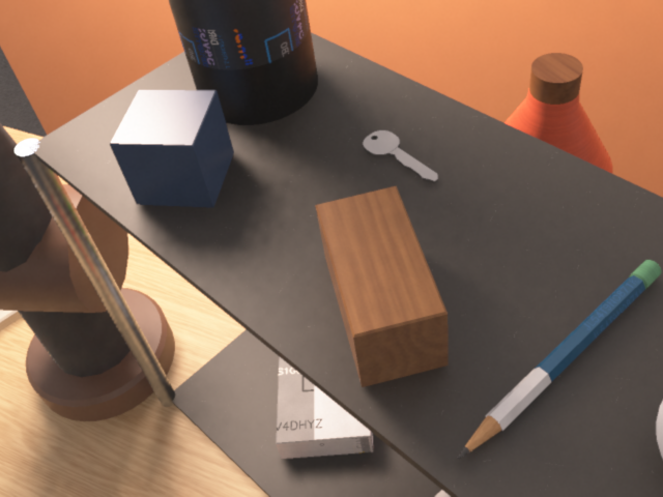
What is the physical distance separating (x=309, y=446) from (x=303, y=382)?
56 millimetres

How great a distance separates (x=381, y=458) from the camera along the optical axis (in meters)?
0.619

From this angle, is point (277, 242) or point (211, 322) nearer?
point (277, 242)

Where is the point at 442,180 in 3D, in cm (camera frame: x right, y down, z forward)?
(6.0, -3.6, 39.8)

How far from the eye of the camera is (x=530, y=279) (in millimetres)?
348

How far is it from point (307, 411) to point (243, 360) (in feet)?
0.335

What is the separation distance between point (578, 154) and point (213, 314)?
0.413 meters

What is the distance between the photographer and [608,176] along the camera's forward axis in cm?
38.6

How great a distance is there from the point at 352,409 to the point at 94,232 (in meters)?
0.338

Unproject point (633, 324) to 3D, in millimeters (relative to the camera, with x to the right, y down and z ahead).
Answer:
(133, 33, 325)

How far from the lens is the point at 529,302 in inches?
13.37

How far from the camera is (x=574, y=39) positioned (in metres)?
0.878

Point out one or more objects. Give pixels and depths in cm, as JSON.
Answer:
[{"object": "key", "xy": [391, 147], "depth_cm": 41.6}, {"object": "cube", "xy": [174, 147], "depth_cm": 37.5}, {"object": "pencil", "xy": [563, 355], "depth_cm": 31.0}, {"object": "block", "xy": [383, 287], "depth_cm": 30.6}]

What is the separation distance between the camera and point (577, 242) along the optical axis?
35.9 cm

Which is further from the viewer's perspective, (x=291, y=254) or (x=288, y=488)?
(x=288, y=488)

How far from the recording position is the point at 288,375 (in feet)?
2.130

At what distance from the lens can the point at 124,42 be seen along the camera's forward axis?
1.257 m

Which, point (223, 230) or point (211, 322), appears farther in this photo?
point (211, 322)
